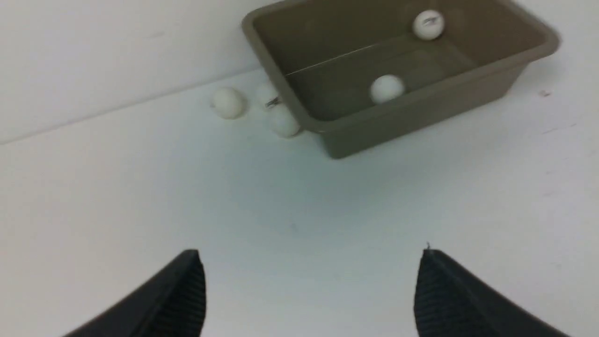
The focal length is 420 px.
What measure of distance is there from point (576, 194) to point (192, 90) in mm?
501

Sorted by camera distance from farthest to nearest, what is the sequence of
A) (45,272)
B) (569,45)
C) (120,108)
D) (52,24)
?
1. (569,45)
2. (120,108)
3. (52,24)
4. (45,272)

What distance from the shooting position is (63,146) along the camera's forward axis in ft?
1.705

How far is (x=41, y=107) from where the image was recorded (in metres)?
0.531

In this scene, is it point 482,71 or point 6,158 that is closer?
point 482,71

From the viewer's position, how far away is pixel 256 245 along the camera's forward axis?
427 mm

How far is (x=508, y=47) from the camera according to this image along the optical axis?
0.521m

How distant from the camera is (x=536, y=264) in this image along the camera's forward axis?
0.417m

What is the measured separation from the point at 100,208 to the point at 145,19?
0.226 metres

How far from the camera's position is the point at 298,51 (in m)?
0.571

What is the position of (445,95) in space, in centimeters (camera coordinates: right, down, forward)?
(15.1, -8.2, 44.4)

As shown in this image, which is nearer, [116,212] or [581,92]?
[116,212]

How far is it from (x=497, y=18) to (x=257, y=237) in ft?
1.302

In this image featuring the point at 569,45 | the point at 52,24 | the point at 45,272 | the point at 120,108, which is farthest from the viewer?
the point at 569,45

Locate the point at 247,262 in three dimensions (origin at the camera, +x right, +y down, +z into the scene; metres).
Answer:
(-0.053, 0.087, 0.414)

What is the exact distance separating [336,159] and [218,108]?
0.549 feet

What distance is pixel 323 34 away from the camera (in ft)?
1.868

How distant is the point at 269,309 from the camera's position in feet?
1.254

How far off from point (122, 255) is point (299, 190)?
0.194m

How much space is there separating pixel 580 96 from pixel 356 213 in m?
0.413

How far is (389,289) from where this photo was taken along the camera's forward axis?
39.5 centimetres

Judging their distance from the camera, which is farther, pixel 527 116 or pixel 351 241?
pixel 527 116

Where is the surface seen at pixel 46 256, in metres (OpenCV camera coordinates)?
(-0.252, 0.082, 0.419)
